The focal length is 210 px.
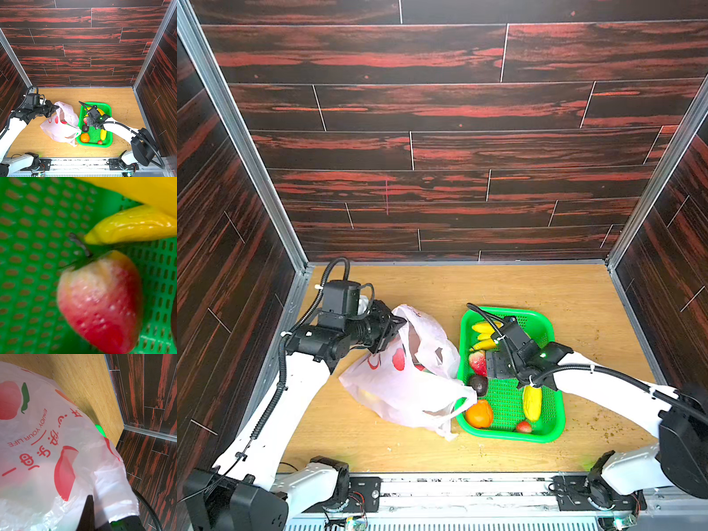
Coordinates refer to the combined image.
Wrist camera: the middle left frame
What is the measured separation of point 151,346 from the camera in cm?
17.2

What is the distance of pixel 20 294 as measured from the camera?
0.508 ft

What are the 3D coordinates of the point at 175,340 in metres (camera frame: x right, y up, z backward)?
(0.047, -0.040, -0.110)

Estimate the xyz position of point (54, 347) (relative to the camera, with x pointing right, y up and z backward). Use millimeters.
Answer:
(-23, -58, -182)

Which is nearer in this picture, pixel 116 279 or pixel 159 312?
pixel 116 279

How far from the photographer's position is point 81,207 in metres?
0.181

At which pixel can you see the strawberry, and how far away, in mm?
[102, 303], 145 mm

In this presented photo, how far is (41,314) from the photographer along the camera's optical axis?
169mm

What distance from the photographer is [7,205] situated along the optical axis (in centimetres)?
14.0

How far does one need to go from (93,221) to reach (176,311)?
112mm

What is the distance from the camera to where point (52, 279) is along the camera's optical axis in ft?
0.562

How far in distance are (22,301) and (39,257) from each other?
28 millimetres

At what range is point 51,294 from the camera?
0.173m

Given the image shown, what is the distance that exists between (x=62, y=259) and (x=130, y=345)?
7.9 centimetres

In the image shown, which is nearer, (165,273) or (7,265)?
(7,265)

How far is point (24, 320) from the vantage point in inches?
6.29

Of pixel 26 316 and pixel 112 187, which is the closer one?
pixel 112 187

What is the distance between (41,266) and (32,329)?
40mm
